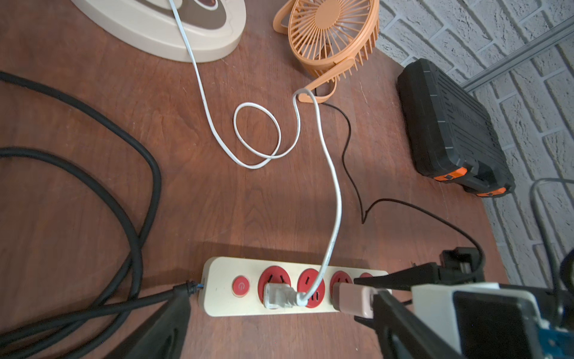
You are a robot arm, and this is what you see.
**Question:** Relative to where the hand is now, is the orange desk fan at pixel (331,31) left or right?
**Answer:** right

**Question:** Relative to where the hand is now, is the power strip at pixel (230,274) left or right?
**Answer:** left

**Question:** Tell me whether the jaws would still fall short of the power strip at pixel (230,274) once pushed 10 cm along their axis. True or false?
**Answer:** false

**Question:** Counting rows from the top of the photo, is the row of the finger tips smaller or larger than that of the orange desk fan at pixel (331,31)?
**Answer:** larger

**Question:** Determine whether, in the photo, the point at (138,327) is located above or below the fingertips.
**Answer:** below

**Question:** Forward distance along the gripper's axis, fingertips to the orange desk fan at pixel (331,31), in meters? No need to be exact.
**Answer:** 0.28 m

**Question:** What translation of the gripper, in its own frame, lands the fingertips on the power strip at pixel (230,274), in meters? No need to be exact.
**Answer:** 0.05 m left, then 0.06 m down, then 0.06 m forward

